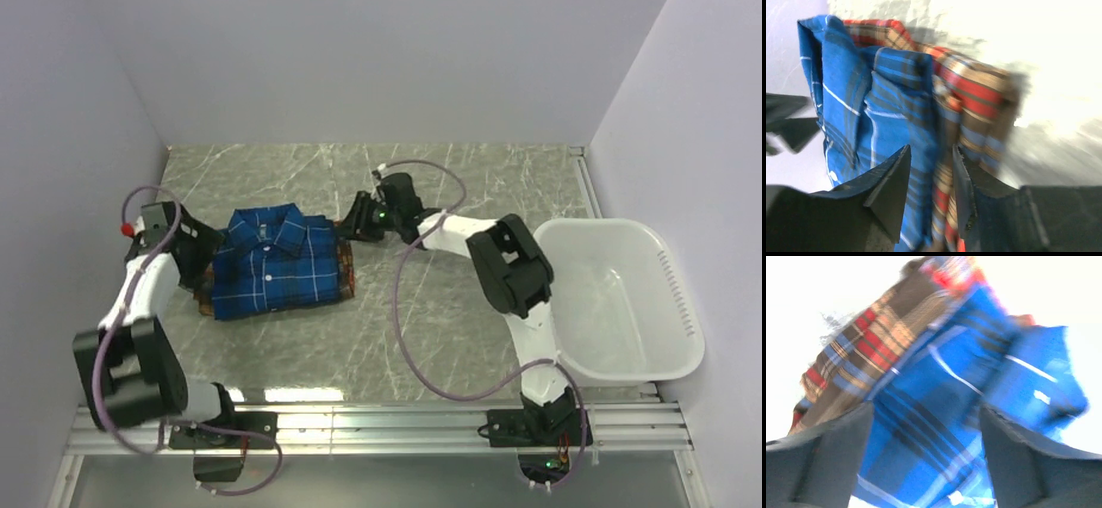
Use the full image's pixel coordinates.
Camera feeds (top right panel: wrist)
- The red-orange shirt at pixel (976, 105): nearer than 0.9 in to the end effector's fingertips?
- No.
